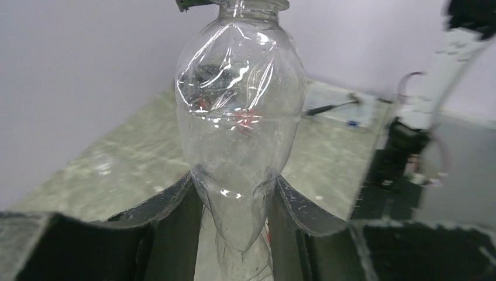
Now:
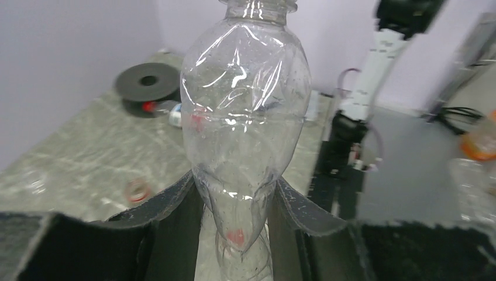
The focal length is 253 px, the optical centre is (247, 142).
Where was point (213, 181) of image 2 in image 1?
moved
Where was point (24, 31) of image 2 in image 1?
[105, 35]
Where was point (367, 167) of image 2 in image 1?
[428, 182]
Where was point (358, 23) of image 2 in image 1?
[427, 23]
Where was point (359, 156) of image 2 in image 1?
[418, 169]
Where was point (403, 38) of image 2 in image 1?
[480, 38]
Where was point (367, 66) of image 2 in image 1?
[432, 70]
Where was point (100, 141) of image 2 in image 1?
[157, 134]
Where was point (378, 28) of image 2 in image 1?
[449, 28]
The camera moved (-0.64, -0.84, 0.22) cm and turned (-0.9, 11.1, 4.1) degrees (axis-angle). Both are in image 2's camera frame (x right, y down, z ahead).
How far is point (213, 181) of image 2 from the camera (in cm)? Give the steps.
In image 1: it moved, so can't triangulate
Depth ≈ 9.5 cm
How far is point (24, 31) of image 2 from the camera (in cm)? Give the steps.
In image 1: (105, 35)
Lens distortion: small
Corrected for the turn = (105, 35) rotated by (0.9, -11.1, -4.1) degrees = (21, 28)
Disparity in x = 21 - 24 = -3 px, too small to triangulate
Depth ≈ 57.4 cm
